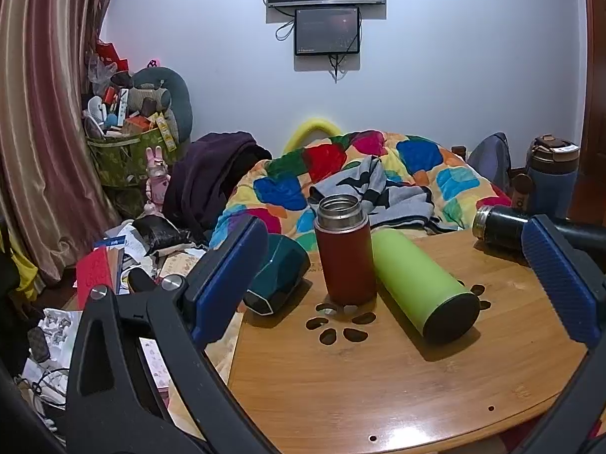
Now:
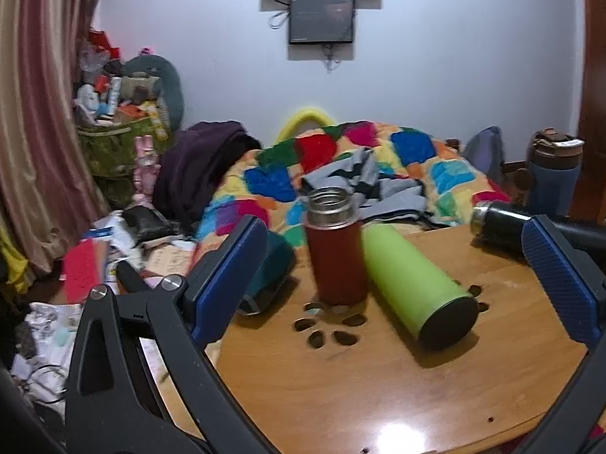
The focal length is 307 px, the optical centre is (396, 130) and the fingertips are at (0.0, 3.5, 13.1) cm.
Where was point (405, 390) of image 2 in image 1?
[411, 382]
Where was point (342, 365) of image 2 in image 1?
[351, 360]
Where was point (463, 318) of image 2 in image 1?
[464, 314]
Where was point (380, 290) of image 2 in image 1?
[388, 291]
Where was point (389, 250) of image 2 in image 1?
[396, 253]
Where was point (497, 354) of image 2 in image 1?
[498, 348]
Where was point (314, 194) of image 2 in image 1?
[324, 202]
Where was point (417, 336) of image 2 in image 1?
[422, 332]
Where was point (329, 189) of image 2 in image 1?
[339, 197]
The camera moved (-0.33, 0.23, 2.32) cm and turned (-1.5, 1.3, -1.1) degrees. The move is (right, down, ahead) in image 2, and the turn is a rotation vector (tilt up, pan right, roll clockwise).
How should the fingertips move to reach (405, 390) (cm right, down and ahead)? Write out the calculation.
Match in image 1: (411, 382)
Lens distortion: too large to triangulate
Depth by eye ≈ 18.8 cm
Right of the camera ≈ 0.8 cm
Down from the camera ≈ 21.8 cm
Offset = (right, down, depth) - fingertips = (0.8, 21.8, 18.8) - (0.0, 3.5, 13.1) = (0.8, 18.3, 5.7) cm
Between the fingers? no
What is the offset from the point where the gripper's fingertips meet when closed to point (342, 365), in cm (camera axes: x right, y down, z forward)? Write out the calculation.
Match in image 1: (351, 360)
Lens distortion: too large to triangulate
Depth by eye ≈ 21.5 cm
Right of the camera ≈ -4.9 cm
Down from the camera ≈ 21.4 cm
Offset = (right, down, depth) - fingertips = (-4.9, 21.4, 21.5) - (0.0, 3.5, 13.1) = (-4.9, 17.9, 8.4) cm
Between the fingers? no
